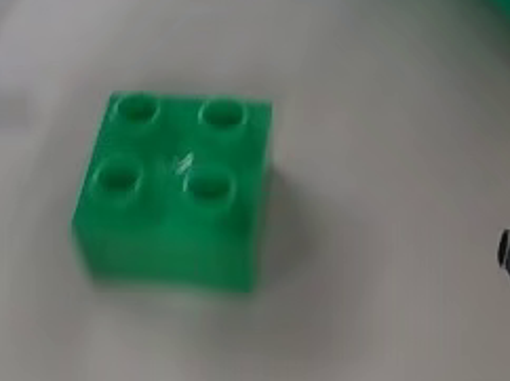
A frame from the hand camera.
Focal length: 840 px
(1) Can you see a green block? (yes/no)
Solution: Yes
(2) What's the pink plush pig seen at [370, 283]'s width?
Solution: No pink plush pig in this image
